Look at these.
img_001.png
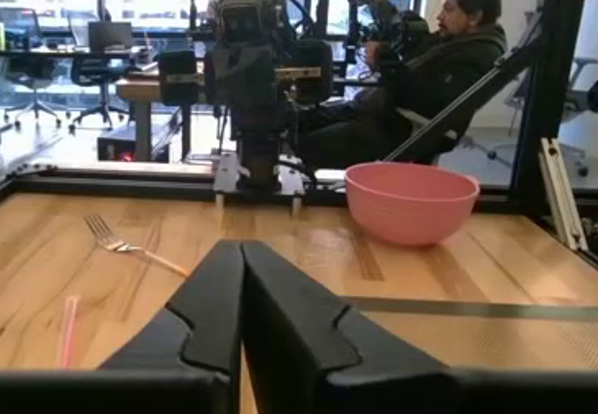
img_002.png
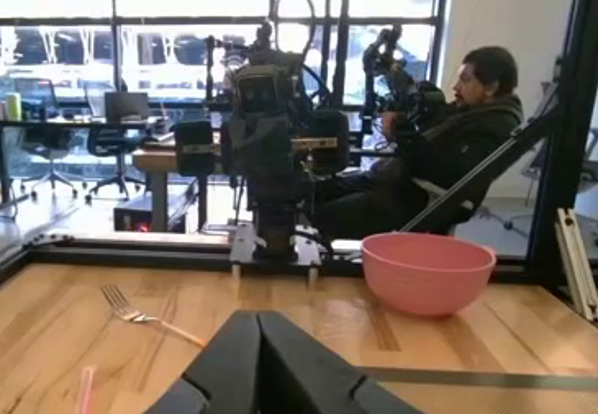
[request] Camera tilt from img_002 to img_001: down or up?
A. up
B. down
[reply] B
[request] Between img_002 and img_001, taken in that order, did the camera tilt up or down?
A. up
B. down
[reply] B
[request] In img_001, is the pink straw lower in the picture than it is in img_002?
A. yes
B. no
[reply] B
